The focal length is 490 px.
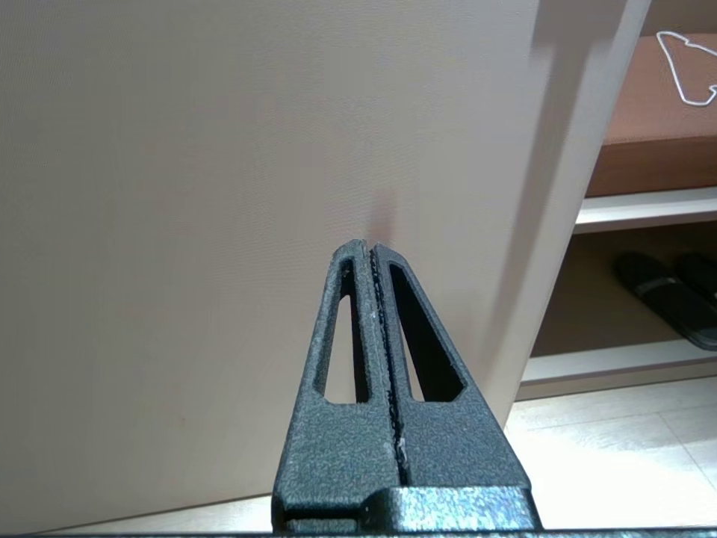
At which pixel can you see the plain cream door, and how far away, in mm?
(183, 187), 426 mm

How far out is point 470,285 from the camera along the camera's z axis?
0.585 m

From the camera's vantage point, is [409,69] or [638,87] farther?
[638,87]

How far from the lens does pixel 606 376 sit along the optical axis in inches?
37.58

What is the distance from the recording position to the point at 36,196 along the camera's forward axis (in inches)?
15.76

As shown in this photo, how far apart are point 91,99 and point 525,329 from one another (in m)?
0.562

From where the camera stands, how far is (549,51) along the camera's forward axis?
1.410 ft

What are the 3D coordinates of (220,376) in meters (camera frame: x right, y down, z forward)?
(-0.173, 0.133, 0.588)

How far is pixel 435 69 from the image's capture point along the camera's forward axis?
41.6 centimetres

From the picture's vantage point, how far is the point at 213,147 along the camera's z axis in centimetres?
41.0

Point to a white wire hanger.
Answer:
(705, 67)

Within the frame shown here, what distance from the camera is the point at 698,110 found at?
738 mm

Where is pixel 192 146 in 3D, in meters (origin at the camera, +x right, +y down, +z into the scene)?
(-0.144, -0.104, 0.406)

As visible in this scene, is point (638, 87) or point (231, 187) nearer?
point (231, 187)

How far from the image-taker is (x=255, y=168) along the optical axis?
1.414 feet

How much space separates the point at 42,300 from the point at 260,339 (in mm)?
231

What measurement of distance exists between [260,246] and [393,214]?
0.452 ft

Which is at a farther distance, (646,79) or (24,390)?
(646,79)

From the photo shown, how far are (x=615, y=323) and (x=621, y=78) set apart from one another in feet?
2.276
